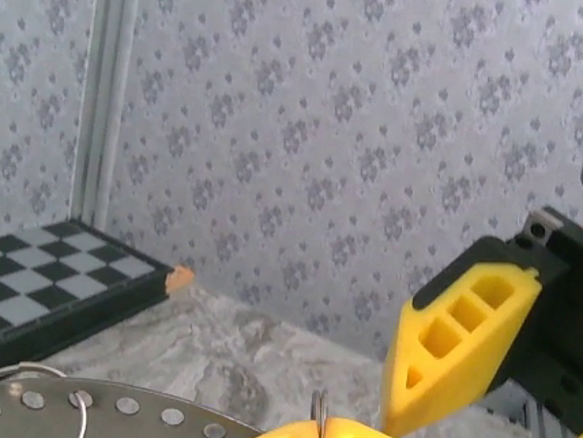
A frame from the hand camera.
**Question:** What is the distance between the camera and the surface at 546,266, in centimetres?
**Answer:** 16.6 centimetres

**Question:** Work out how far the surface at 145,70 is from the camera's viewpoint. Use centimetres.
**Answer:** 81.2 centimetres

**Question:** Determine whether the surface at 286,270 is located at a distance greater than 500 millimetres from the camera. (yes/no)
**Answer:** yes

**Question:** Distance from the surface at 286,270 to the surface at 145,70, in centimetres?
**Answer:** 36.4 centimetres

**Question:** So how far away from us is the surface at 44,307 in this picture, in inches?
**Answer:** 21.3 inches

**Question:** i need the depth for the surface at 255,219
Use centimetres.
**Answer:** 80.2 centimetres

